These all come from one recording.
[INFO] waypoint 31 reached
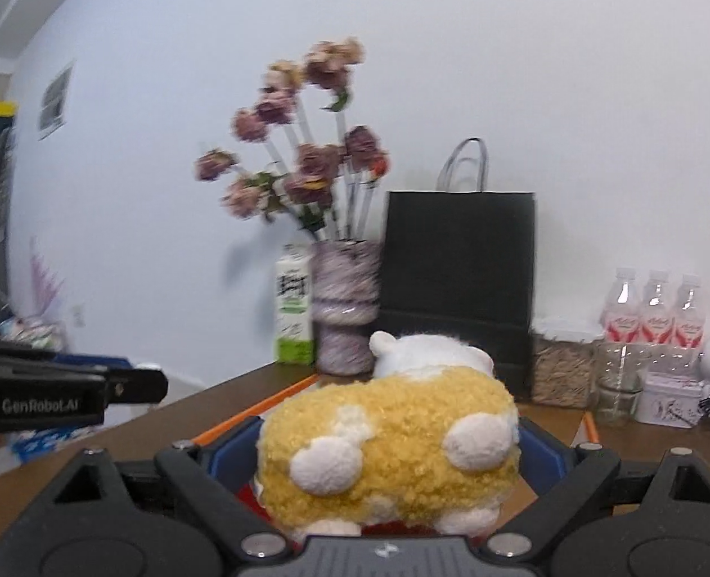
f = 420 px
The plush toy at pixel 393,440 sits 4.1in from the camera.
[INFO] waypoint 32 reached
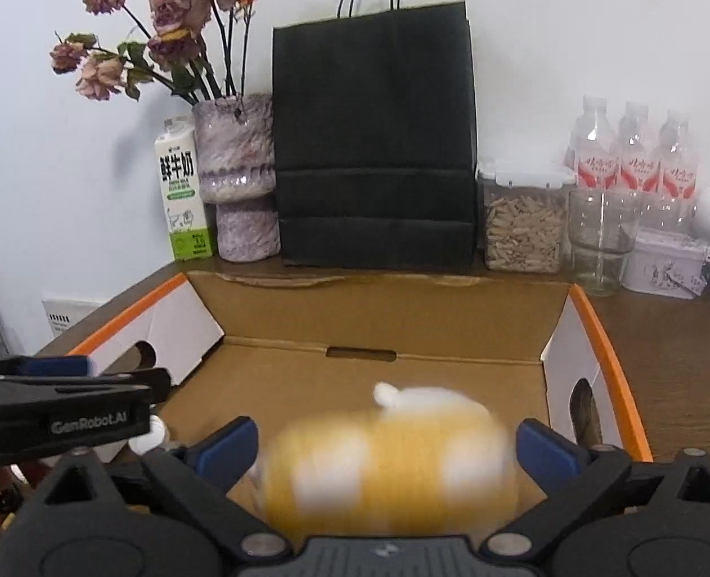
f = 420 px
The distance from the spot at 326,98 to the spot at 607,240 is 14.9in.
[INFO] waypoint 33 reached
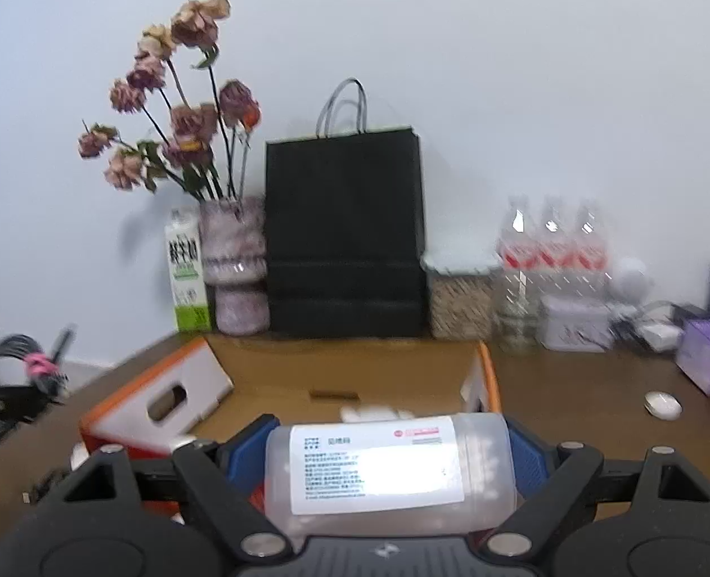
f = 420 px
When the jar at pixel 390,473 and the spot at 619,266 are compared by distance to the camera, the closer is the jar at pixel 390,473.
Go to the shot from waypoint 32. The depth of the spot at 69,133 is 30.8in.
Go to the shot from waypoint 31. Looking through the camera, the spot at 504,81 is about 26.7in away.
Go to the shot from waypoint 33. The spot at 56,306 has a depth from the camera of 41.1in.
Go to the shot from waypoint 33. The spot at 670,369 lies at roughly 18.0in from the camera.
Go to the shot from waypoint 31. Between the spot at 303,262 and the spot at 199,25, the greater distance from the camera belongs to the spot at 199,25.
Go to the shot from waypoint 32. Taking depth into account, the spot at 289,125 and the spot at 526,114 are 12.5in apart.
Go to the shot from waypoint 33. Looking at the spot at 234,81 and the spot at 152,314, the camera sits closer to the spot at 234,81.
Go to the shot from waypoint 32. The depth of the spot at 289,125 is 20.0in.
